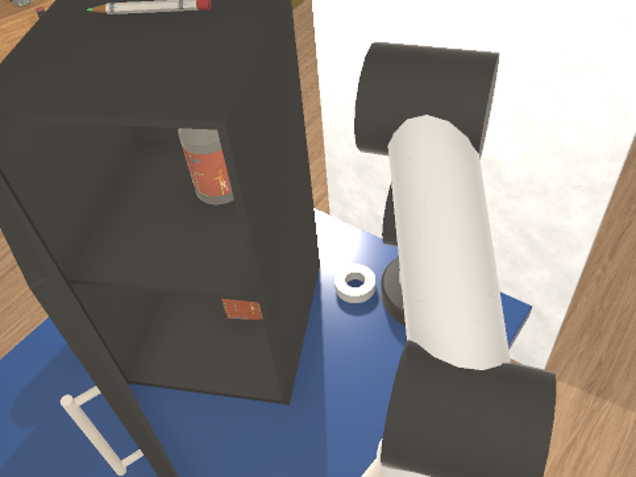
which is nearer, the pencil @ [153, 7] or the spot at [348, 232]
pencil @ [153, 7]
Looking at this photo, what's the depth of the spot at [555, 434]? (in cm) Digits only.
154.3
how much farther is the spot at [607, 50] compared to the spot at [271, 343]
(in cm) Digits only.
25.5
Along the viewing direction, how far away is the spot at [270, 475]? (in cm) Digits only.
80.7
how far away is the spot at [161, 380] from the camera in this shot
(in cm) Digits only.
90.4
How far away does the spot at [316, 294] sit from the point where this was shot? (in cm) Digits only.
100.2
